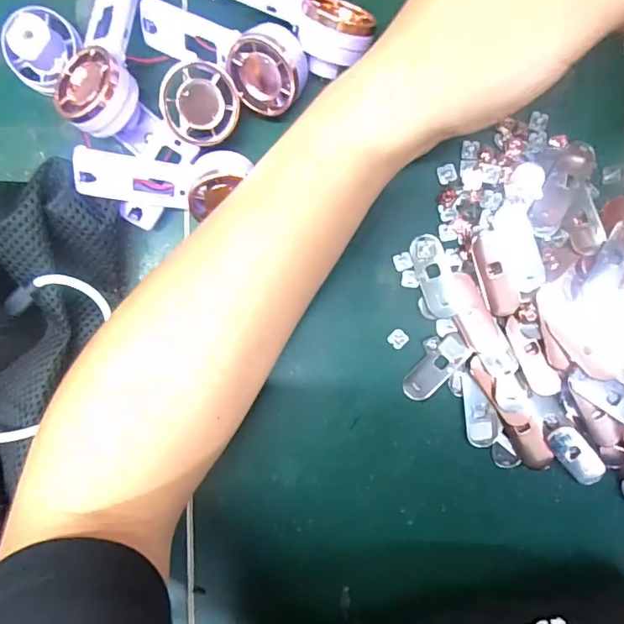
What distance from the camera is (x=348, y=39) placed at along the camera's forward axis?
0.797 feet

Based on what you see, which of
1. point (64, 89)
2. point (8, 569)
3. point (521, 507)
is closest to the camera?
point (8, 569)

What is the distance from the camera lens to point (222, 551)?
29.8 cm

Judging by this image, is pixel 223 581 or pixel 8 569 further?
pixel 223 581

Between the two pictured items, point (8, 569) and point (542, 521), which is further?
point (542, 521)

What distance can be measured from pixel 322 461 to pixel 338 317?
9.2 cm

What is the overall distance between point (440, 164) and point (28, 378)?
0.27 metres

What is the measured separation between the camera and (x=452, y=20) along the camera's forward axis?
18.7 centimetres

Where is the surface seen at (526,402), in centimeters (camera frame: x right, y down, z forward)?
(12.9, 5.5, 28.2)

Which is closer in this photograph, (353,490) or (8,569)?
(8,569)

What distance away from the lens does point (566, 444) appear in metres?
0.28

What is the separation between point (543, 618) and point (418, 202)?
0.22 metres

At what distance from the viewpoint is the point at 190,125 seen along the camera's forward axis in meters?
0.26

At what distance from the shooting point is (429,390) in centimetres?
28.9

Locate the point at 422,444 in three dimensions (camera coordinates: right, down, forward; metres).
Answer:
(0.070, 0.084, 0.293)

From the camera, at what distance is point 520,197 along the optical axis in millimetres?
272

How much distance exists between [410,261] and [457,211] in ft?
0.13

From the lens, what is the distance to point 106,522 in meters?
0.20

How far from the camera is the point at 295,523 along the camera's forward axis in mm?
296

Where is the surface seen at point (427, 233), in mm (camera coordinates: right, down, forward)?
(68, -46, 283)

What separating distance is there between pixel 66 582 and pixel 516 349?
9.96 inches

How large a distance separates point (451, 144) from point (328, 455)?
202mm

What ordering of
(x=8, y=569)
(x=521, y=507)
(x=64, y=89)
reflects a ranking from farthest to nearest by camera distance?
(x=521, y=507)
(x=64, y=89)
(x=8, y=569)
